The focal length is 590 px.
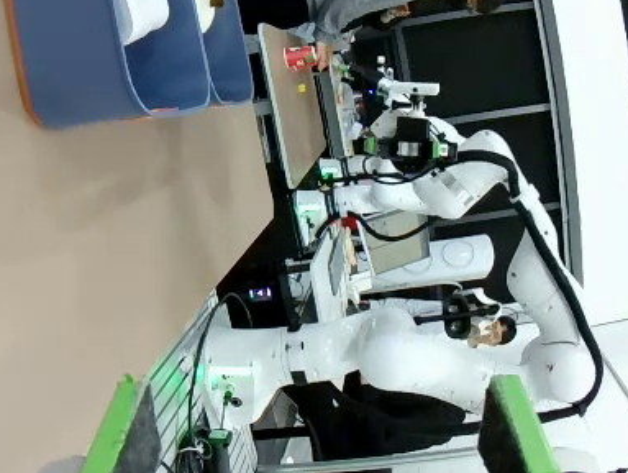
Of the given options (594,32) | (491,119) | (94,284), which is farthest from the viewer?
(491,119)

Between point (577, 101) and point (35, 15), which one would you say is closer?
point (35, 15)

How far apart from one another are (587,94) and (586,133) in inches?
11.03

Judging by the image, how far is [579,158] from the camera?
12.913ft

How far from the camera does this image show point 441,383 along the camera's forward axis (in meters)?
1.01

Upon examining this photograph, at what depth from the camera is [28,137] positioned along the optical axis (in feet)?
1.36

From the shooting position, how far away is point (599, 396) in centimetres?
329.4

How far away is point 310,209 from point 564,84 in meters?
2.64

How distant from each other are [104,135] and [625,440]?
129.25 inches

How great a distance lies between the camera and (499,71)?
4085mm

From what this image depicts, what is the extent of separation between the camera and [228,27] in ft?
2.46

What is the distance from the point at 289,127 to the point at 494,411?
6.687 feet

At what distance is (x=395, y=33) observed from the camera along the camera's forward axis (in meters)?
4.13

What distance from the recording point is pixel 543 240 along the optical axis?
95.2 centimetres

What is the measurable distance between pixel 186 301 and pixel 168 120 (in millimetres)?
222

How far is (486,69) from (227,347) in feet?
11.91

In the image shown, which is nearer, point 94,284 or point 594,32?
point 94,284

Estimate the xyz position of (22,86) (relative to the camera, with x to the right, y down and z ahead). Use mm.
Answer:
(-223, -115, 408)

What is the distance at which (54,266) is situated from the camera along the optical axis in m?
0.43

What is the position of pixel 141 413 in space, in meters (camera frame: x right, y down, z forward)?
(-0.038, 0.039, 0.125)

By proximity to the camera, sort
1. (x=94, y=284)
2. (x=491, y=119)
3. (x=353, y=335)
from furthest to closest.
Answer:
(x=491, y=119), (x=353, y=335), (x=94, y=284)

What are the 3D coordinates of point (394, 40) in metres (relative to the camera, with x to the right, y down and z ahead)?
(0.589, -1.419, 4.134)

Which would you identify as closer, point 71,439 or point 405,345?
point 71,439
